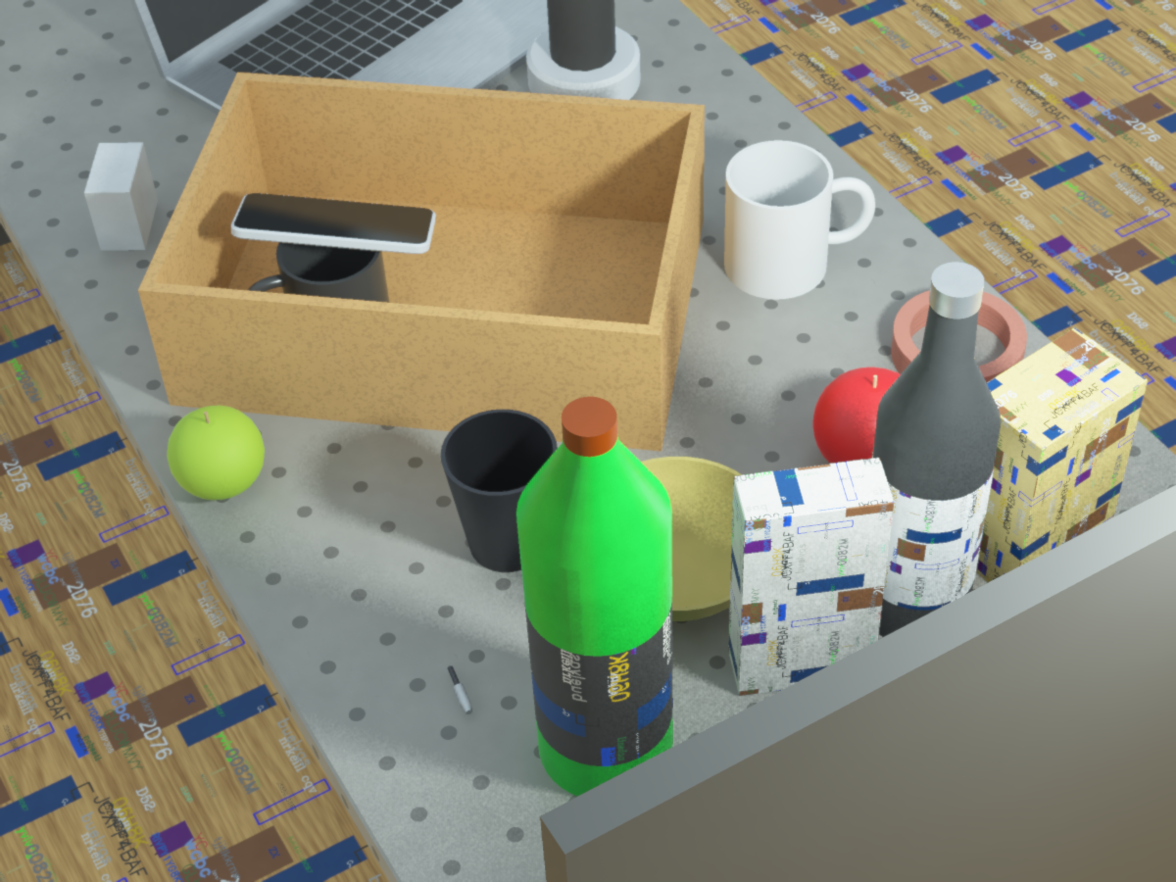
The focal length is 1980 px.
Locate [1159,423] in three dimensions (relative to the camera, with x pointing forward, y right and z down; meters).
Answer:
(2.358, 0.681, -0.020)

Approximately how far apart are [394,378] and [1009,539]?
458mm

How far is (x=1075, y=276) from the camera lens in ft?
8.320

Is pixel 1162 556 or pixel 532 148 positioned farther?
pixel 532 148

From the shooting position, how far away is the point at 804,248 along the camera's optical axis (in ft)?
5.048

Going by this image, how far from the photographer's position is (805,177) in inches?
61.93

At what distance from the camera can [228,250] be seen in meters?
1.592

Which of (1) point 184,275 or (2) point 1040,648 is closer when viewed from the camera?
(2) point 1040,648

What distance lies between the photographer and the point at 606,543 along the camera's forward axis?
108.7cm

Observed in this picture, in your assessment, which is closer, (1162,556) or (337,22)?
(1162,556)

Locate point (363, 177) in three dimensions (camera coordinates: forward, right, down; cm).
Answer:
(165.1, -18.8, -22.0)

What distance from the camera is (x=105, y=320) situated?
158.3 centimetres

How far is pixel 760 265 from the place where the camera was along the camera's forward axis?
1.549m

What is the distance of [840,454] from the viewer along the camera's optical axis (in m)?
1.401

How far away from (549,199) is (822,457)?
345 millimetres

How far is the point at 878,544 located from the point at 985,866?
0.872 ft

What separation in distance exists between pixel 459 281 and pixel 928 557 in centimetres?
50.2
